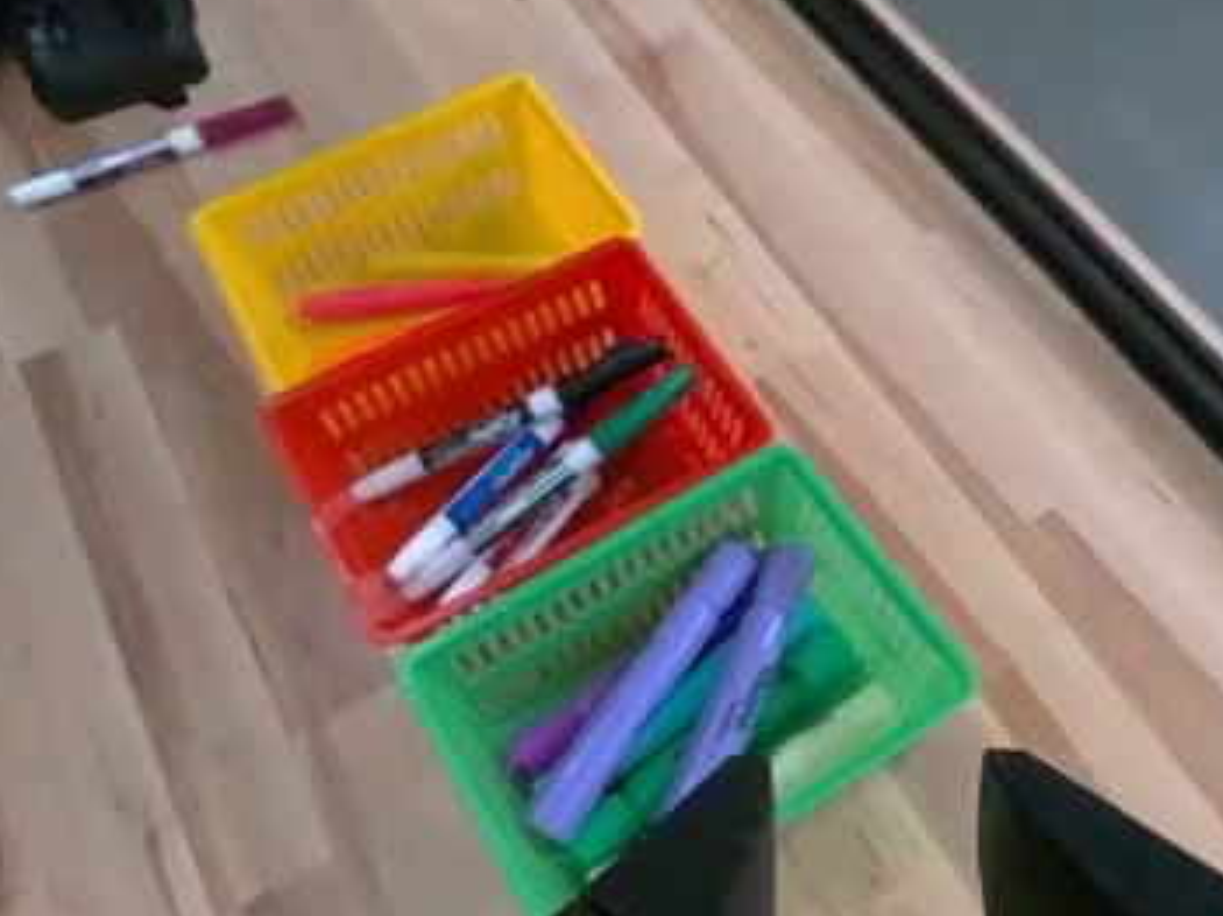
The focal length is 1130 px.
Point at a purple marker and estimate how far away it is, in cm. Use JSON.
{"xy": [567, 795], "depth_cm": 35.7}
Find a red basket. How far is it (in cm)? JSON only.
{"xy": [466, 361], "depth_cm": 43.4}
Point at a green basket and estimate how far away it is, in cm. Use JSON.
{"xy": [504, 666], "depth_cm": 38.3}
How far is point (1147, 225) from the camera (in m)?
1.657
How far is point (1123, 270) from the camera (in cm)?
48.0
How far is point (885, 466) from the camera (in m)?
0.455
